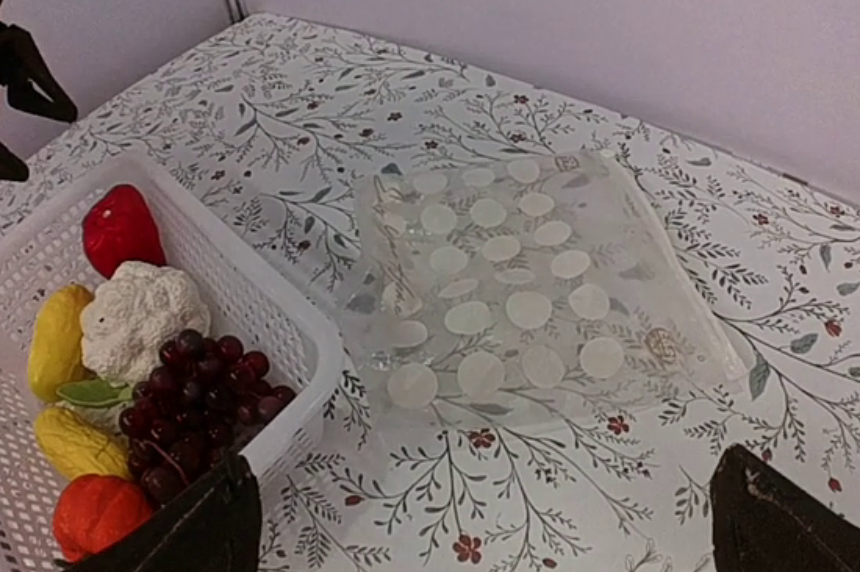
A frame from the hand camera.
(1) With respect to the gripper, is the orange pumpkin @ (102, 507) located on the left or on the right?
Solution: left
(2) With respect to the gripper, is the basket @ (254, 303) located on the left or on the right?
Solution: left
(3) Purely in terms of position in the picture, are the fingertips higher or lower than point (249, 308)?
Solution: lower
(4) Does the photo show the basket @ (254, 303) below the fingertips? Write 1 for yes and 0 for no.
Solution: 0
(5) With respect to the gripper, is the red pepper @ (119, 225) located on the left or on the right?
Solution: left
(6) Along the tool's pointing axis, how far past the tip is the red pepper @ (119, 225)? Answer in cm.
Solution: 27.0 centimeters
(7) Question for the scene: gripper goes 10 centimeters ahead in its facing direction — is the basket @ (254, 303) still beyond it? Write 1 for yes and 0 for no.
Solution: 1
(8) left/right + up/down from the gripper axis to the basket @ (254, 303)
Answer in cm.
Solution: left by 14.5 centimeters and down by 10.2 centimeters
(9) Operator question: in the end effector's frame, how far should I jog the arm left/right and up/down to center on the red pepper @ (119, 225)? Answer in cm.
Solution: left by 29.4 centimeters and down by 7.9 centimeters
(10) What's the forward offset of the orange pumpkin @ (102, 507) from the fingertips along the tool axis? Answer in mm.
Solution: 65 millimeters
